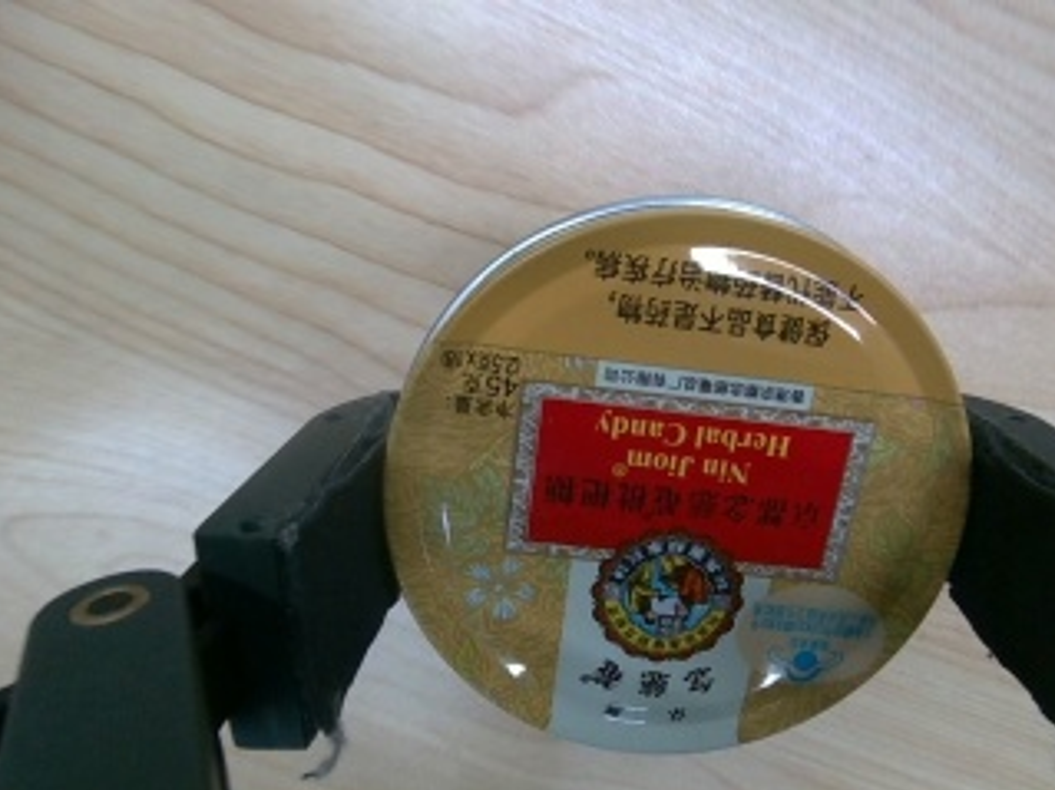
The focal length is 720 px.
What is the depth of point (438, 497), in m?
0.08
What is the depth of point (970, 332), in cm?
14.4
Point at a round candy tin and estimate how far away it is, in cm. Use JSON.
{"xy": [679, 471], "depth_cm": 8.2}
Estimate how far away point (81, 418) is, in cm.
14.0
